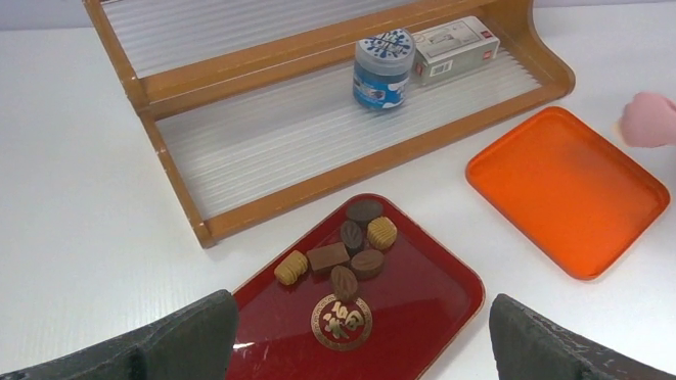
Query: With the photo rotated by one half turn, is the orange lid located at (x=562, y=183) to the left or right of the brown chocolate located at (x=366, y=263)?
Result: Left
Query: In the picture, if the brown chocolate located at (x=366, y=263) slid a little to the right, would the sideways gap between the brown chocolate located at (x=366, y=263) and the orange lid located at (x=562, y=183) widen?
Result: No
